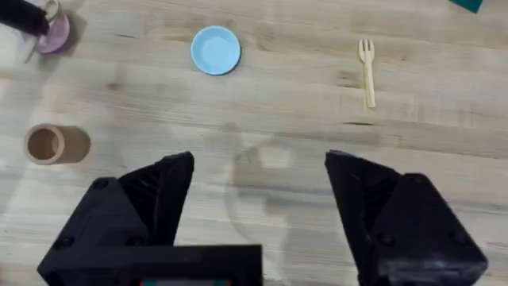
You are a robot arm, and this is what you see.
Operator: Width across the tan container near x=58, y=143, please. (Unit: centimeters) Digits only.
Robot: 5.5
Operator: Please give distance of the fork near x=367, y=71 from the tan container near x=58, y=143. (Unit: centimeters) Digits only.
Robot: 49.9
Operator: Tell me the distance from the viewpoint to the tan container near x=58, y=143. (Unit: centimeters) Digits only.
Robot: 44.0
